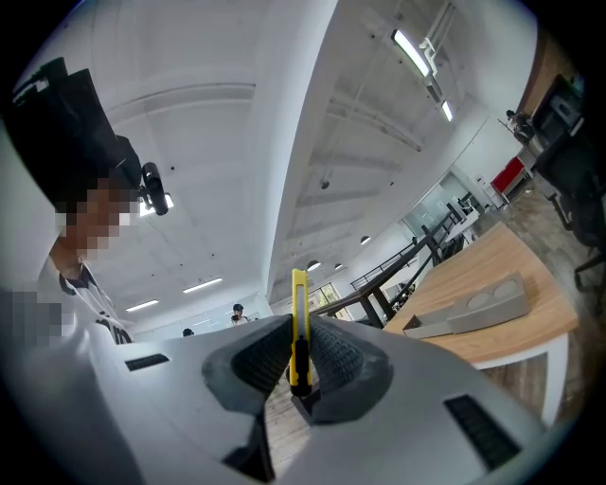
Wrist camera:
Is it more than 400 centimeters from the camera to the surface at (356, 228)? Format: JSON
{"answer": true}
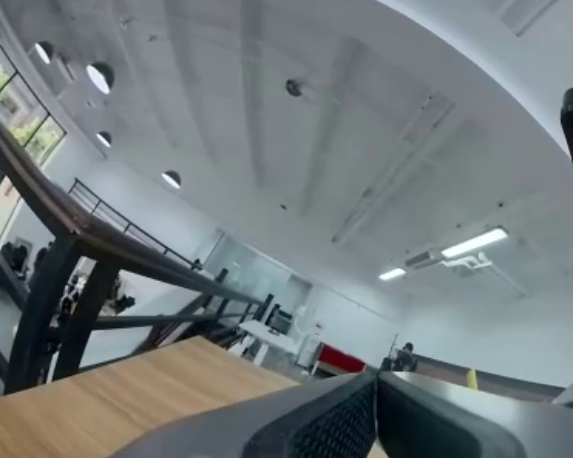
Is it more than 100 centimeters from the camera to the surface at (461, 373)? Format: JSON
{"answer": true}
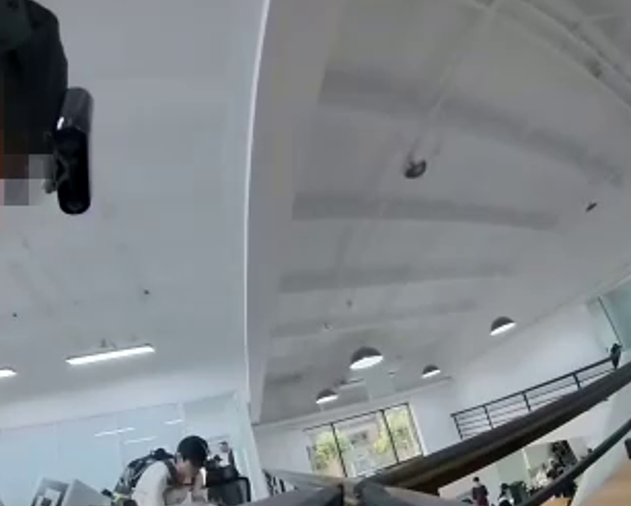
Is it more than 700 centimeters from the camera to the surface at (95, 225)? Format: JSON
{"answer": false}
